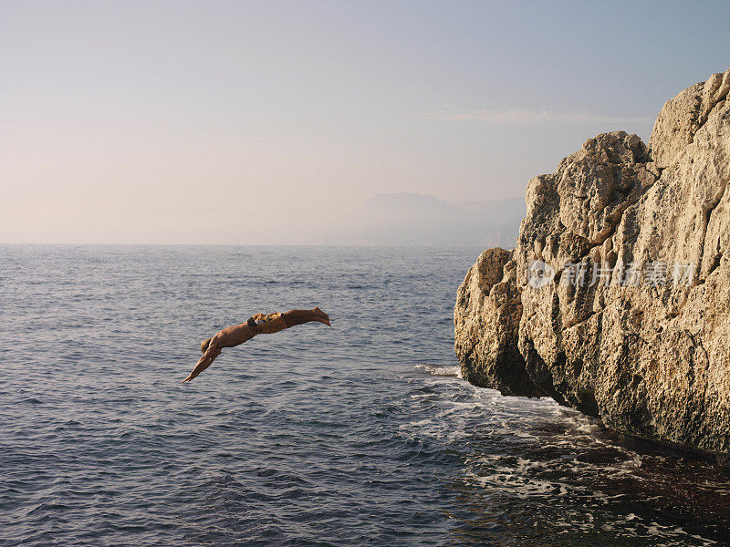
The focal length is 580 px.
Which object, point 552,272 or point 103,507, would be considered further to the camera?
point 552,272

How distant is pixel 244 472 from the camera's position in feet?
55.2

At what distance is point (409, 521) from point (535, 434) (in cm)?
704

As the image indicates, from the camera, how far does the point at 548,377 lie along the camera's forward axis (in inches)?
788

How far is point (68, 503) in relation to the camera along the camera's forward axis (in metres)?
14.8

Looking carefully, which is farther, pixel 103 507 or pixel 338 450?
pixel 338 450

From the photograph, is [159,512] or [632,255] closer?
[159,512]

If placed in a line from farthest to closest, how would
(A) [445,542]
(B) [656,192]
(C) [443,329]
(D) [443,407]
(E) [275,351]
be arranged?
(C) [443,329] > (E) [275,351] > (D) [443,407] > (B) [656,192] > (A) [445,542]

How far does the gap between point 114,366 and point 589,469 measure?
2388 centimetres

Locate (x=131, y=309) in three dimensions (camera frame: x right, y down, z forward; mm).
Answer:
(-21251, 3285, 53281)

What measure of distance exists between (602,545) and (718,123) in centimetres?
1134

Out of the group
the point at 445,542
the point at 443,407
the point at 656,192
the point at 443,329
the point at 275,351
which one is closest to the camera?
the point at 445,542

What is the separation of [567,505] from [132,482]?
11543 millimetres

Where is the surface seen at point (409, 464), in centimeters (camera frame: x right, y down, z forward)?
(134, 577, 1766)

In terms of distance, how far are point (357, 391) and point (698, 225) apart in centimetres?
1509

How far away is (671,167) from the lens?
18.2 meters

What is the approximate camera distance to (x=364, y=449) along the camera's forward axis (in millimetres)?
18828

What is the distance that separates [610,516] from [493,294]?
995 centimetres

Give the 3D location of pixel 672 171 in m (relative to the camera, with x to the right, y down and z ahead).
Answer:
(9.10, -3.01, 17.28)

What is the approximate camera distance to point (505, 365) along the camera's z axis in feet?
72.8

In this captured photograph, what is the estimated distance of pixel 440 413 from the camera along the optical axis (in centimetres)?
2227

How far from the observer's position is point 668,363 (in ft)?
52.6

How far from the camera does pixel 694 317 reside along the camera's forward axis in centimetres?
1570
